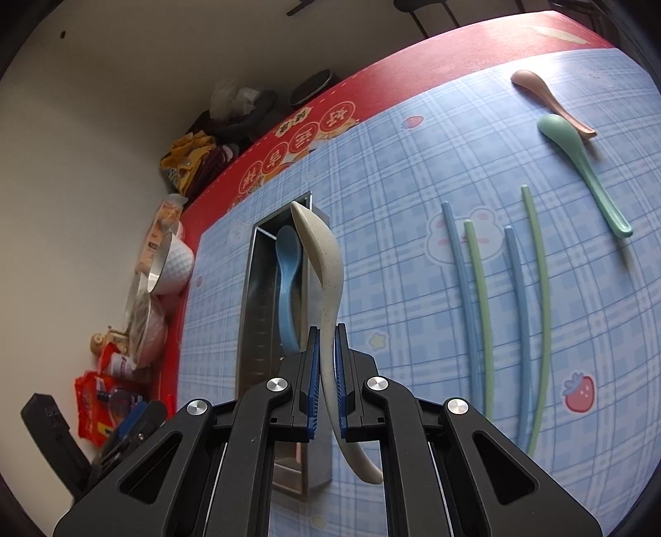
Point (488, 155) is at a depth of 18.0 cm.
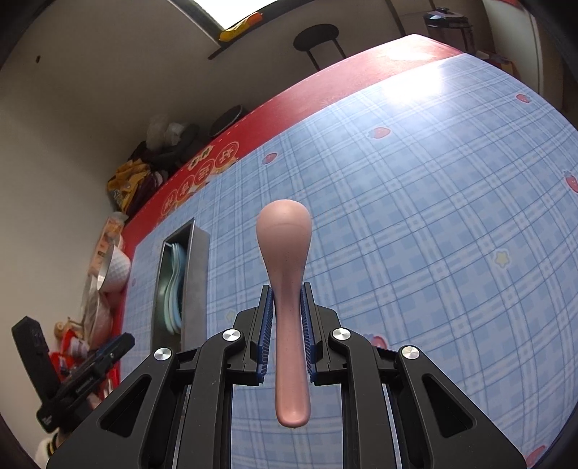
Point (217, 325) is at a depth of 25.2 cm.
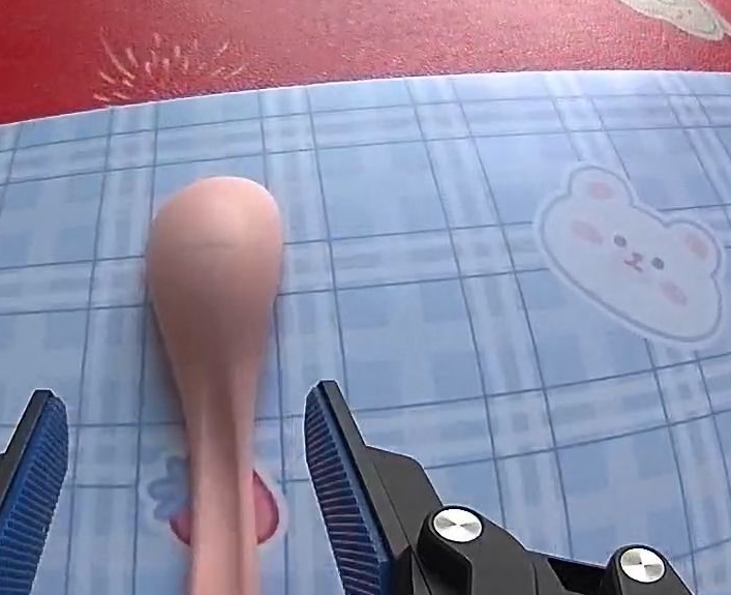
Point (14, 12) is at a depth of 22.9 cm.
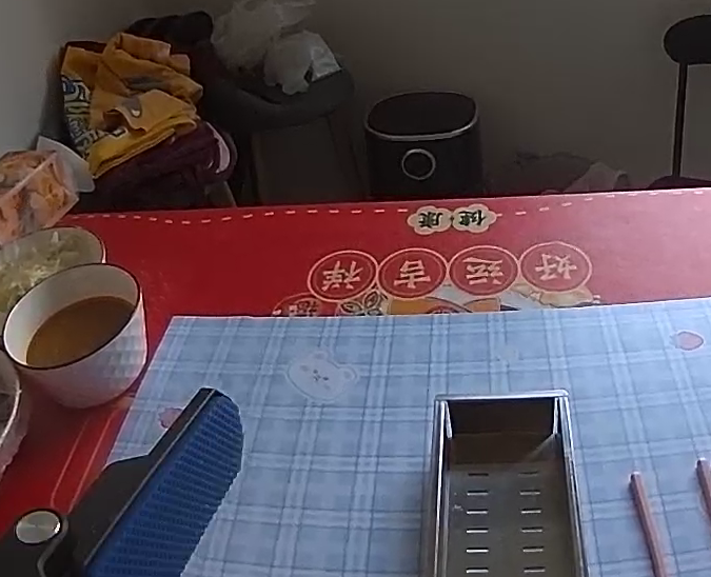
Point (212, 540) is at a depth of 44.3 cm.
